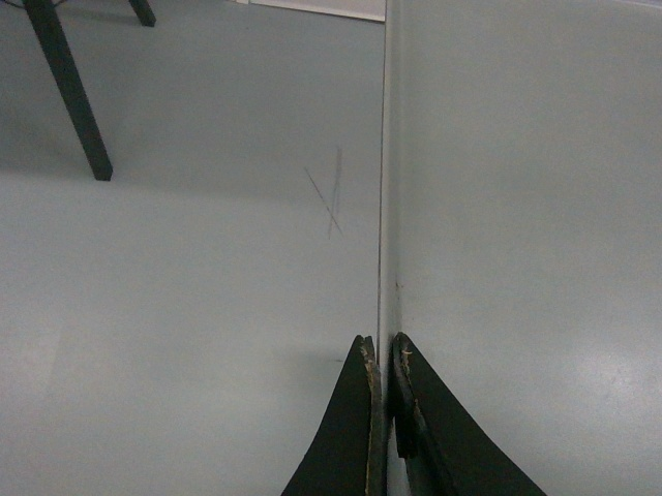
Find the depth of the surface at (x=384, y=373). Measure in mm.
roughly 95mm

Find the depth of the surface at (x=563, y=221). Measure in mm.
roughly 132mm

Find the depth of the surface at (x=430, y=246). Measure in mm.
roughly 122mm

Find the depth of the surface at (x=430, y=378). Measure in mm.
roughly 81mm

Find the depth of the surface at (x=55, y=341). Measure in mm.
roughly 885mm

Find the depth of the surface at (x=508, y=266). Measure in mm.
roughly 123mm

